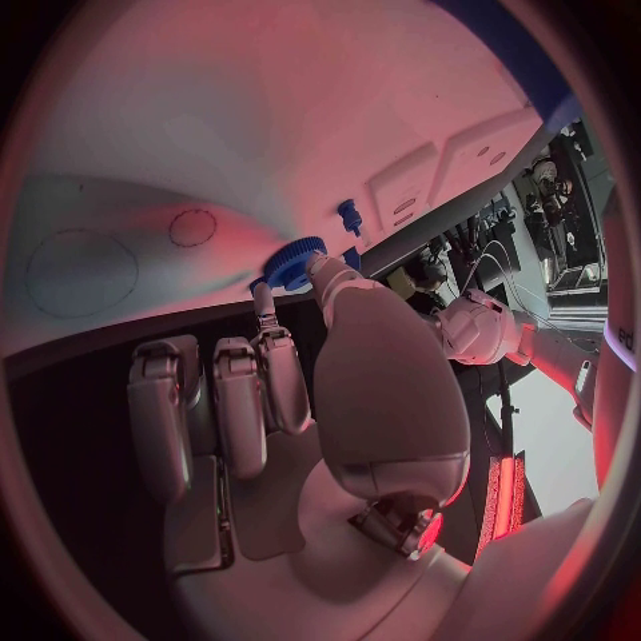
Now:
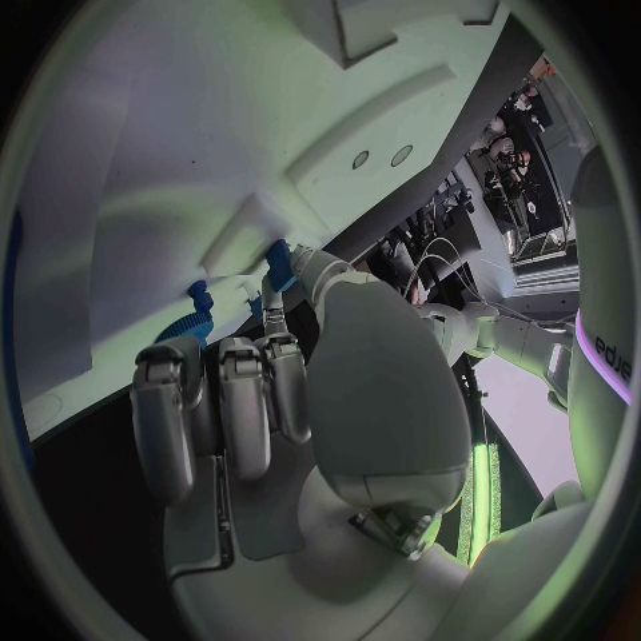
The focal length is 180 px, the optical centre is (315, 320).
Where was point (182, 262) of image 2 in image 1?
[368, 166]
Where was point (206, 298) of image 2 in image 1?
[359, 215]
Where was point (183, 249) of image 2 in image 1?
[379, 154]
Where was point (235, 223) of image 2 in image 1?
[414, 158]
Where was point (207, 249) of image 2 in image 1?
[383, 168]
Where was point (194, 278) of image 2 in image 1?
[354, 192]
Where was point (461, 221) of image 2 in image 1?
[503, 238]
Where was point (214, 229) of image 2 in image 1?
[400, 153]
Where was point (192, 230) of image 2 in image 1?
[395, 143]
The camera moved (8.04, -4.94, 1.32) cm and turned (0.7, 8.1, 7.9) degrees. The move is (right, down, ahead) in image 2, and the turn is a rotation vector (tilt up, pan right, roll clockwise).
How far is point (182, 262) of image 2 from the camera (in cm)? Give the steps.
Match in image 1: (368, 166)
Lens distortion: too large to triangulate
Estimated depth ≈ 8.0 cm
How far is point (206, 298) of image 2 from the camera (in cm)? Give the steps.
Match in image 1: (359, 215)
Lens distortion: too large to triangulate
Estimated depth ≈ 11.0 cm
